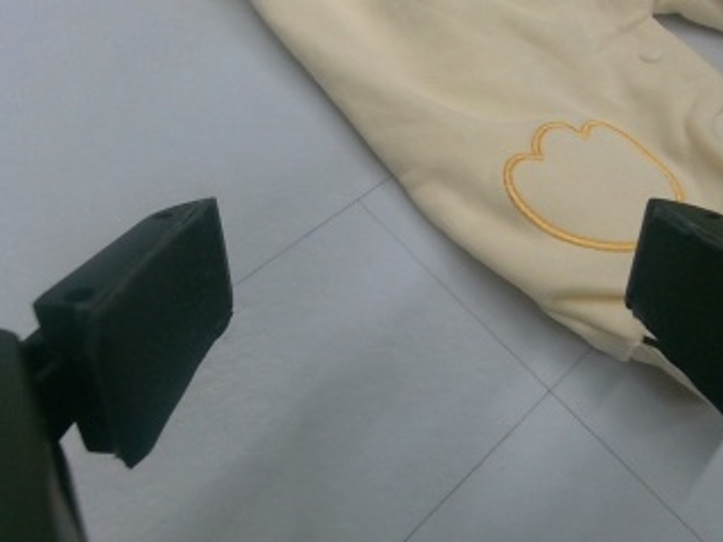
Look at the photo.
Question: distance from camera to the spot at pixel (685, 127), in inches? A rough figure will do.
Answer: 7 in

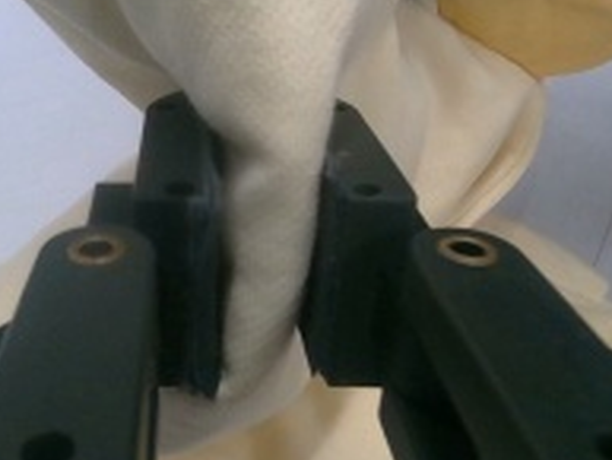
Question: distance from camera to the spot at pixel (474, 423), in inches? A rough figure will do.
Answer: 3 in

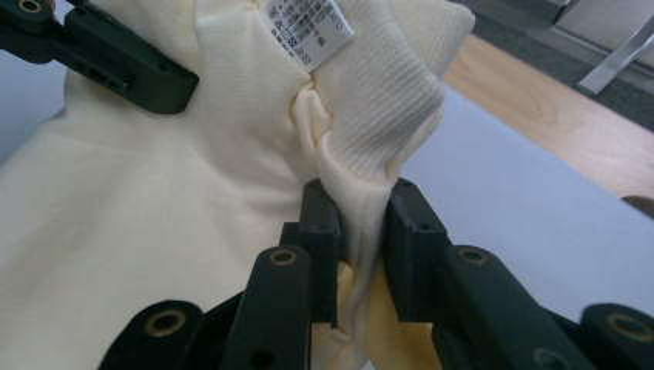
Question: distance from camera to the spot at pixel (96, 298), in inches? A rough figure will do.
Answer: 5 in

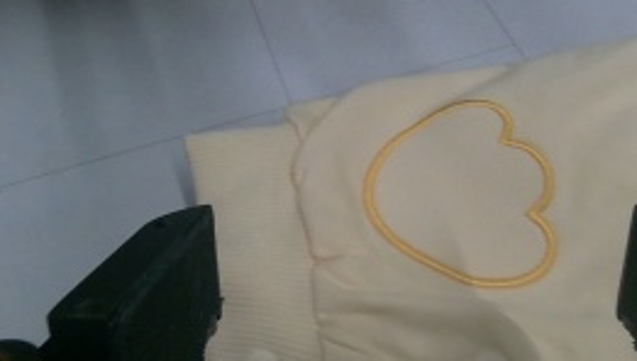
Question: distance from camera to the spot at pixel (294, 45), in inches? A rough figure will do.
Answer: 9 in

